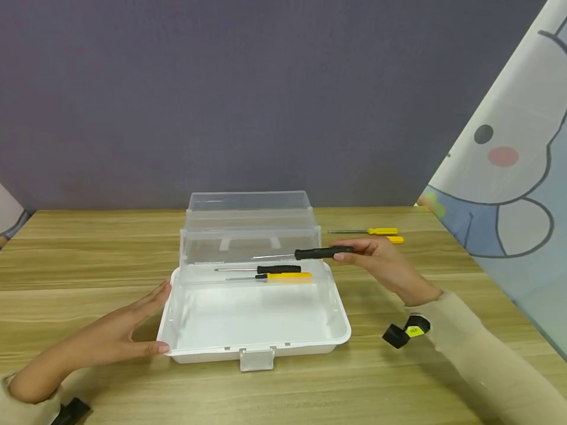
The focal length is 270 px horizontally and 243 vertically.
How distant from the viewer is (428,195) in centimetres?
72.1

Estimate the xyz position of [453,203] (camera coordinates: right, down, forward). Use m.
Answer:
(0.409, -0.023, 0.667)

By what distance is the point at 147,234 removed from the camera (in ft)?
1.905

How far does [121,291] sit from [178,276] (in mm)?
160

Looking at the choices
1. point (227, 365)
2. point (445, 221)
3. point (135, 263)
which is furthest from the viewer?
point (445, 221)

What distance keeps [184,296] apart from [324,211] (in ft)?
1.287

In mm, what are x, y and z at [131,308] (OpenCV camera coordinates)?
(-204, 143, 347)

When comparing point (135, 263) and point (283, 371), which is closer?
point (283, 371)

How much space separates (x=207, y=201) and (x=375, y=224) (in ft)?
1.353

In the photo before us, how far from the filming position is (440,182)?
2.221ft

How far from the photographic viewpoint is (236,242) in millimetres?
576

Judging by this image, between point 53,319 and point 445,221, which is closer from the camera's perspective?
point 53,319

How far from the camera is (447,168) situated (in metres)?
0.651

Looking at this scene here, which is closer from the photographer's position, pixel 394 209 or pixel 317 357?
pixel 317 357

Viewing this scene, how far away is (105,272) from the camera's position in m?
0.489

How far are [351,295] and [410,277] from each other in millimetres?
177

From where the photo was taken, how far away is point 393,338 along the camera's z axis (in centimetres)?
37.3

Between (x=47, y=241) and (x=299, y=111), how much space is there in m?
0.597

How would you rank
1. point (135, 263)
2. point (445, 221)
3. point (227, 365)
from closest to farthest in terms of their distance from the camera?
point (227, 365) → point (135, 263) → point (445, 221)

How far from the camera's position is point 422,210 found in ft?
2.412

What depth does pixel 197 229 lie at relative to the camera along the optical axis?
491mm

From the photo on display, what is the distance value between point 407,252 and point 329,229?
0.177 m

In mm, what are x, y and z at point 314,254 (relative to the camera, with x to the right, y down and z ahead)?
(46, 69, 401)
